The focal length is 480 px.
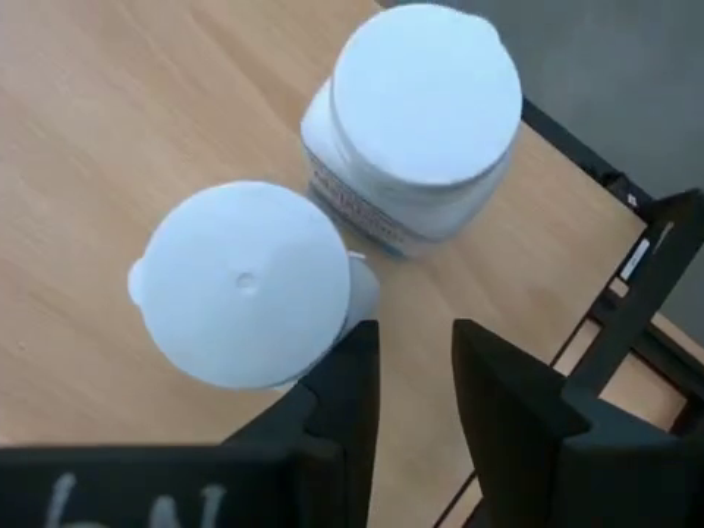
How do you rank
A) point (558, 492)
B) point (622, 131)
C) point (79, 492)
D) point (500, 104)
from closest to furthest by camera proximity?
point (79, 492) → point (558, 492) → point (500, 104) → point (622, 131)

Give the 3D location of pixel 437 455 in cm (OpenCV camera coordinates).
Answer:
(3.0, 6.7, 16.5)

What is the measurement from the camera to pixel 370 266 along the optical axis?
169 millimetres

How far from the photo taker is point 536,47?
1030mm

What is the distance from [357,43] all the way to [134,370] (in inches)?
5.03

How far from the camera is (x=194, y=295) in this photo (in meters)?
0.088

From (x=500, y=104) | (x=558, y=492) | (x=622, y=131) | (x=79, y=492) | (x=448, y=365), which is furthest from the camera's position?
(x=622, y=131)

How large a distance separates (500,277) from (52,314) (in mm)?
154

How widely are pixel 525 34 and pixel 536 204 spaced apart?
1.033 meters

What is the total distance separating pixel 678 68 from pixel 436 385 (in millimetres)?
1229

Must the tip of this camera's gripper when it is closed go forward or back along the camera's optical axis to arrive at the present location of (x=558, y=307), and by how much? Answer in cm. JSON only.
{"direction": "forward", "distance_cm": 6.4}

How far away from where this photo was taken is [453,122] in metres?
0.091

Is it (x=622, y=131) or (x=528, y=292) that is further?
(x=622, y=131)

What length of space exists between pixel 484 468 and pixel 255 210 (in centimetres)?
6.4

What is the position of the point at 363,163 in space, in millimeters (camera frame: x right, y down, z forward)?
(2, -19, 93)

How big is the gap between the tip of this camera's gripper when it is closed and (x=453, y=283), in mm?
67

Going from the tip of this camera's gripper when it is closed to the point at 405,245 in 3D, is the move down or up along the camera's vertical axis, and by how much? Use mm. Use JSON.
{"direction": "up", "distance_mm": 24}

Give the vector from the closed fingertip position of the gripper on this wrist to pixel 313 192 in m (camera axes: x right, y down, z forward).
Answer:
(-0.029, -0.043, 0.055)

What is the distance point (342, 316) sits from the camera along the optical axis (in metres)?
0.088

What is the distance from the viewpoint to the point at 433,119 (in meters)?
0.091

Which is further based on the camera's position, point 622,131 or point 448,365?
point 622,131

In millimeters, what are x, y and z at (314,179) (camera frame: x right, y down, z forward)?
(-11, -26, 147)

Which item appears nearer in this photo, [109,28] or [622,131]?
[109,28]

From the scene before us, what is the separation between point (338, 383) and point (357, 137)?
1.81 inches

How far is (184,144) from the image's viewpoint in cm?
17.1

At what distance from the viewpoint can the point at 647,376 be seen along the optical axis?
1.051 feet

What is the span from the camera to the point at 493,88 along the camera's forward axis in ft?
0.300
